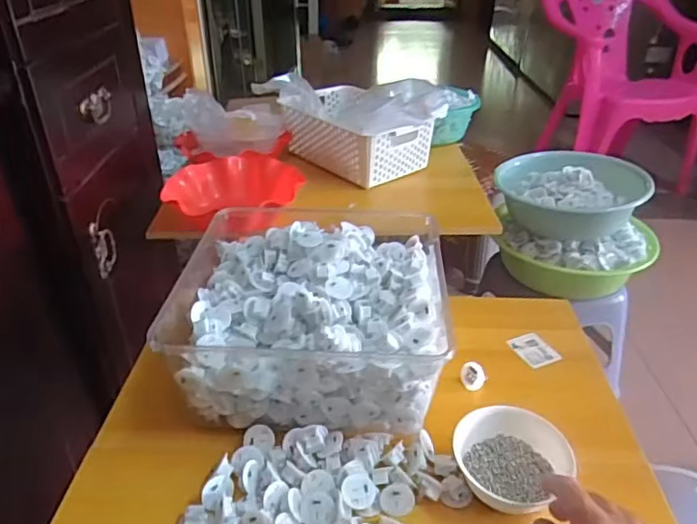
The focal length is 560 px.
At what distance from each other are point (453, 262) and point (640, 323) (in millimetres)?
820

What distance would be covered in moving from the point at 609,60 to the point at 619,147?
34.9 centimetres

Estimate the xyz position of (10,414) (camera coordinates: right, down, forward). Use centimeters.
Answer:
(-42.0, 19.0, 70.1)

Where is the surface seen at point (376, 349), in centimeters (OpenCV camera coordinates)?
(2.9, 8.9, 57.9)

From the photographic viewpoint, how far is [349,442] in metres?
0.60

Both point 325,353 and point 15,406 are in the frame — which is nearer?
point 325,353

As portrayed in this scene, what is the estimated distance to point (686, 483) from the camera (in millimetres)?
868

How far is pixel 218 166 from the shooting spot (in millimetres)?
989

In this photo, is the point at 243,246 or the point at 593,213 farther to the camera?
the point at 593,213

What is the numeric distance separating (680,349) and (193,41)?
6.162 feet

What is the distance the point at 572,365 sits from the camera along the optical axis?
711 millimetres

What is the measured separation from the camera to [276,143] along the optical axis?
109.3cm

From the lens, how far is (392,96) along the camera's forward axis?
1097 mm

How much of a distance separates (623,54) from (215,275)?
191.8 centimetres

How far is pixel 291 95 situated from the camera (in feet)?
3.67

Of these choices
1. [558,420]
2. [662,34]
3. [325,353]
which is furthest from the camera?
[662,34]

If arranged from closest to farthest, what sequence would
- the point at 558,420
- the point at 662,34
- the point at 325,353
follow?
the point at 325,353, the point at 558,420, the point at 662,34

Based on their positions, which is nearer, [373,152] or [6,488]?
[6,488]

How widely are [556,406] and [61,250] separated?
0.68 metres

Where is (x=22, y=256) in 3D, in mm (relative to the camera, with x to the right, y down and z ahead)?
(-407, -7, 705)

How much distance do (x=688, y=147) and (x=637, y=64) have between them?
0.67 meters

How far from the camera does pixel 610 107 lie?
1.87 metres

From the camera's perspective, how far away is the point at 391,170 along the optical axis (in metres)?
1.05
